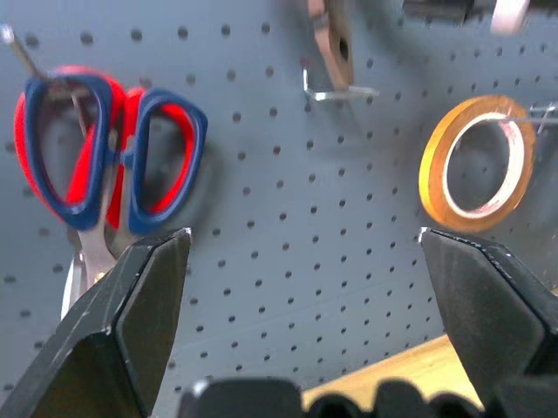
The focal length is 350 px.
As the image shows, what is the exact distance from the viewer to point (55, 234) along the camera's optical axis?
19.5cm

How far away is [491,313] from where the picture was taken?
7.4 centimetres

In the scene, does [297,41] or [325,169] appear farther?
[325,169]

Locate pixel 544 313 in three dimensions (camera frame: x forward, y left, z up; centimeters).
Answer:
(6.3, -4.9, -1.9)

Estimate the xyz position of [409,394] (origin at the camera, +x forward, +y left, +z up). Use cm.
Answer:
(5.1, -2.0, -2.8)

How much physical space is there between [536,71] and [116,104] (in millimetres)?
331

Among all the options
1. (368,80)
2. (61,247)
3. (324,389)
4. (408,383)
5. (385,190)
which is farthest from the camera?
(324,389)

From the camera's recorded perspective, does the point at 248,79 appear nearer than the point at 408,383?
No

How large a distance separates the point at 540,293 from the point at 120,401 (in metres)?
0.085

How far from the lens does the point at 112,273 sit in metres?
0.074

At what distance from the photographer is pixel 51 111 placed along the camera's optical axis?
170mm

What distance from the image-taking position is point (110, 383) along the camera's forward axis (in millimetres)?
63

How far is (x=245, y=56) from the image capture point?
0.202 meters

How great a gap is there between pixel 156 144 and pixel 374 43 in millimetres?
157

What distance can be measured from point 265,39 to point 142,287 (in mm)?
178

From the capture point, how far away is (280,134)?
22.7 centimetres

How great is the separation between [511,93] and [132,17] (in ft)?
0.968

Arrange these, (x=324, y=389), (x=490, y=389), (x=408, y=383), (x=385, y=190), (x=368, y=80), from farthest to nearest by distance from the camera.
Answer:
(x=324, y=389) → (x=385, y=190) → (x=368, y=80) → (x=490, y=389) → (x=408, y=383)

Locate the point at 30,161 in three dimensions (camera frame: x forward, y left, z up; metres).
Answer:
(0.167, 0.122, 0.024)

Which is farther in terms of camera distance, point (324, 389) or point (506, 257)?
point (324, 389)

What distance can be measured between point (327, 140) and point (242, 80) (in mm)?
72

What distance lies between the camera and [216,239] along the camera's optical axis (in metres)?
0.235

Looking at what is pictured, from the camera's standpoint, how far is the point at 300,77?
8.60 inches
